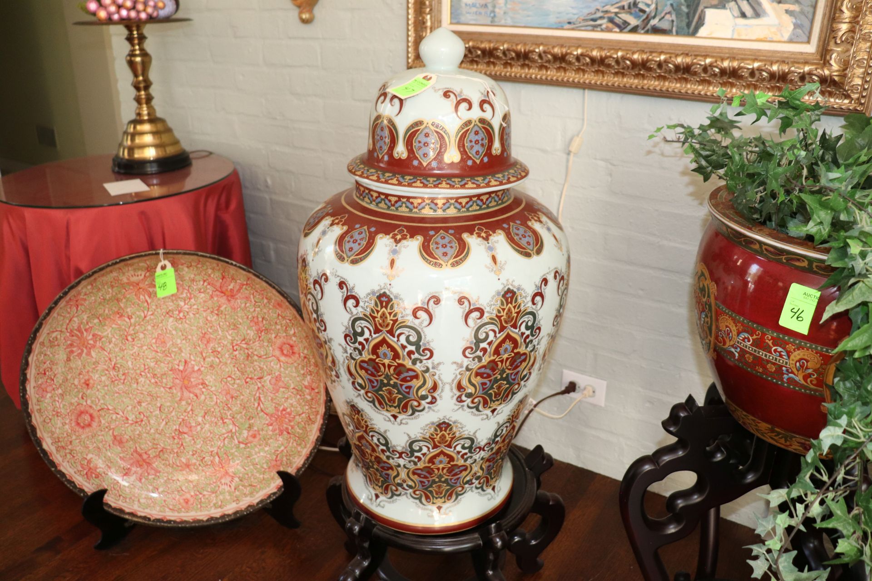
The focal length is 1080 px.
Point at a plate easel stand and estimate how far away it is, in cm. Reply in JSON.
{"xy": [124, 526], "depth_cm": 204.1}
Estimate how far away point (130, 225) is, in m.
2.131
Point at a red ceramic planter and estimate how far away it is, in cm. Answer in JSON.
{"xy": [754, 331], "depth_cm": 145.7}
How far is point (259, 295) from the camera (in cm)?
216.0
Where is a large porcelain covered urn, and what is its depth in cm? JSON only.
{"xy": [432, 297], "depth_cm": 159.4}
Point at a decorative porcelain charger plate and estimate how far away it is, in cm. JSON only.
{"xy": [175, 389], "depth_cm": 213.2}
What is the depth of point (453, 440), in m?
1.725
